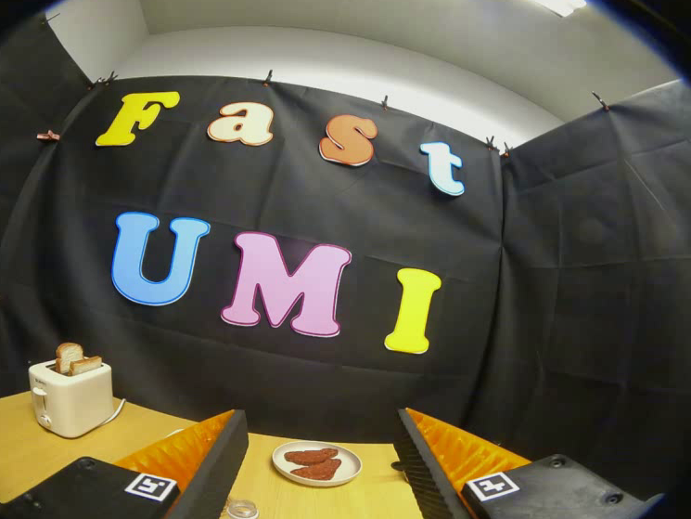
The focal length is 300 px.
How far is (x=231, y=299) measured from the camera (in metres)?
0.804

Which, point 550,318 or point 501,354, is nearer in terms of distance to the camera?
point 550,318

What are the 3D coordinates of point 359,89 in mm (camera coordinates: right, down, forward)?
(76, -899, 1192)

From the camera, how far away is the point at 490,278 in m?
1.003

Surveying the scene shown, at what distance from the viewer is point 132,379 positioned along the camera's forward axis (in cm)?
68.1

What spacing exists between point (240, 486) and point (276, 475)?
0.283 ft

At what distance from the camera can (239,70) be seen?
1.083 meters

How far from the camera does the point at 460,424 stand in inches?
34.04

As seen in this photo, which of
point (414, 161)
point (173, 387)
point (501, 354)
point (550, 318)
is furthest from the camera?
point (414, 161)

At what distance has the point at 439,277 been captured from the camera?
955 mm

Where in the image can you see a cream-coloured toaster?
(71, 397)

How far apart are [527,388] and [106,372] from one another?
1.186 meters

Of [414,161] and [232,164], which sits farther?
[414,161]

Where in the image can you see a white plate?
(317, 478)

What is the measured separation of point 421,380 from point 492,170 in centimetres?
100.0

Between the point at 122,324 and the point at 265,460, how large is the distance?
0.615 meters

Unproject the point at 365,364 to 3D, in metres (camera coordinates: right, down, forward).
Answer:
(0.063, 0.351, 0.842)

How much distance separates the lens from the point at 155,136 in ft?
2.816

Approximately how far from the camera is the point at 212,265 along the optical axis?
0.814 m
